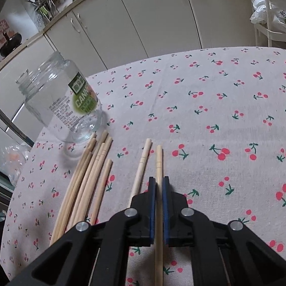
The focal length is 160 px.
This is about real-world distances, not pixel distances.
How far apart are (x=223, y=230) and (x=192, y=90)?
165 millimetres

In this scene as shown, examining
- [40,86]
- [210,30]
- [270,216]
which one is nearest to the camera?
[270,216]

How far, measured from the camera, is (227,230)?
60mm

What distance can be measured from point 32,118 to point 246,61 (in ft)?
4.223

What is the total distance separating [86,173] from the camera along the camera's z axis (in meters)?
0.173

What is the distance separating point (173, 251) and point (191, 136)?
0.344ft

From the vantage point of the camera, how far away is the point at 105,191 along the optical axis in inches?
5.96

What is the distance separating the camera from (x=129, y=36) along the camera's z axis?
0.878 m

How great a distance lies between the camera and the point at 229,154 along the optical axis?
0.119 metres

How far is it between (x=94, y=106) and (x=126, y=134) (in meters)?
0.058

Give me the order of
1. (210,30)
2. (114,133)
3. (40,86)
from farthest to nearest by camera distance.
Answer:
(210,30) > (114,133) > (40,86)

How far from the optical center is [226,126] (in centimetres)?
13.5

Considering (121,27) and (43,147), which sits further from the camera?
(121,27)

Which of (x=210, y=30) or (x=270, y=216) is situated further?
(x=210, y=30)

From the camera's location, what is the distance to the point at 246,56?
17.8 cm

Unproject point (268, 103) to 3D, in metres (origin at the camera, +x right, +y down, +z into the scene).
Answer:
(0.135, -0.044, 0.124)

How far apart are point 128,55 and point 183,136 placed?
108.8 cm

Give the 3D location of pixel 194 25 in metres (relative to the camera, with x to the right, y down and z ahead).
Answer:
(0.277, -0.697, 0.686)

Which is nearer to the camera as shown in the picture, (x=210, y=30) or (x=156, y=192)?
(x=156, y=192)

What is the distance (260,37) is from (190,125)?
34.94 inches

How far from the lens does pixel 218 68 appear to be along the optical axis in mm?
187

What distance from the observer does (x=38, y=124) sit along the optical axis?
1025mm

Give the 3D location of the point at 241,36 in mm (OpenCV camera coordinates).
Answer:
(555, -634, 616)
